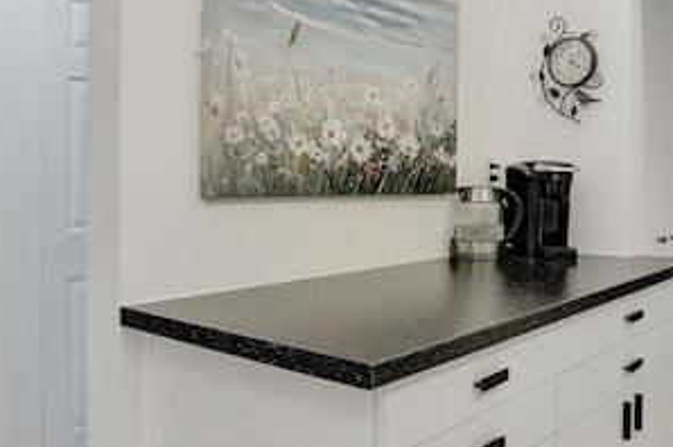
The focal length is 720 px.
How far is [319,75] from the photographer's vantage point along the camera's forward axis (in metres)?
2.01

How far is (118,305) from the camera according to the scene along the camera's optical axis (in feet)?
5.32

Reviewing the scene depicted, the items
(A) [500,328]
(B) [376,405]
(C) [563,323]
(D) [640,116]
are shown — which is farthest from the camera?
(D) [640,116]

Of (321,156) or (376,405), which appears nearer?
(376,405)

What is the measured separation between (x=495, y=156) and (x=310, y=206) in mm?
1063

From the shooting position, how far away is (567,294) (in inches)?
71.1

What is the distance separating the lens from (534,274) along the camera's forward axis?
2209 mm

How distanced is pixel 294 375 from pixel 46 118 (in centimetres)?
196

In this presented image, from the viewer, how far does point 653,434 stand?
2.27 metres

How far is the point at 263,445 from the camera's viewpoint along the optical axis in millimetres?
1383

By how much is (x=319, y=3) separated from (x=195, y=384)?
1.09 m

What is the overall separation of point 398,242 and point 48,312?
4.75 ft

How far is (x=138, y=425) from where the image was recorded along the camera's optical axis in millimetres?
1660

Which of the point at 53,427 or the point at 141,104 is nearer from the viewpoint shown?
the point at 141,104

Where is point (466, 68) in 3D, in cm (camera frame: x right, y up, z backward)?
(48, 58, -265)

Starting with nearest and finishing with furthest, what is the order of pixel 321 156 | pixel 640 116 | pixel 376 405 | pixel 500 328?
pixel 376 405 < pixel 500 328 < pixel 321 156 < pixel 640 116

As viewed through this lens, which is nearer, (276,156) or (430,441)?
(430,441)

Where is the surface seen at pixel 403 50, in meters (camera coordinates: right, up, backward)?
(0.22, 0.56, -2.29)

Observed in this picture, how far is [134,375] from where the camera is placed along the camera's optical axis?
5.42 feet

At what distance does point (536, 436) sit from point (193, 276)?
877mm

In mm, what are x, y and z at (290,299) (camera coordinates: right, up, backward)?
(-109, -178, -1744)

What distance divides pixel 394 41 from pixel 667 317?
4.15 feet

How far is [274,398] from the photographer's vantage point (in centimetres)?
136
